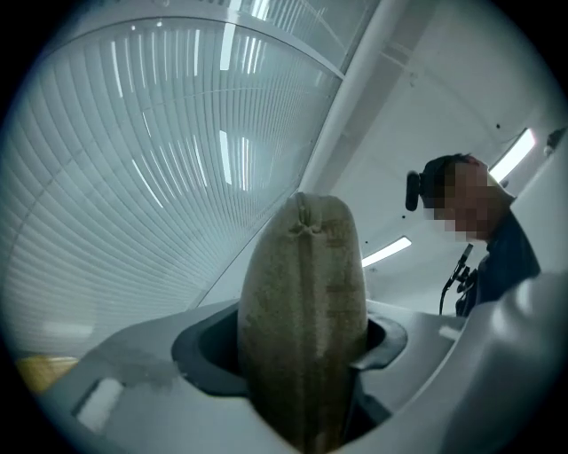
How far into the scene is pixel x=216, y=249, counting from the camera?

67 centimetres

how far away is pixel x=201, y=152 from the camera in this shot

29 centimetres

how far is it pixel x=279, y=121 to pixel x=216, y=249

69 centimetres

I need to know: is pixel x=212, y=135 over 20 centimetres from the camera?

yes

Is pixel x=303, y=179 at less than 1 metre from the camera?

no

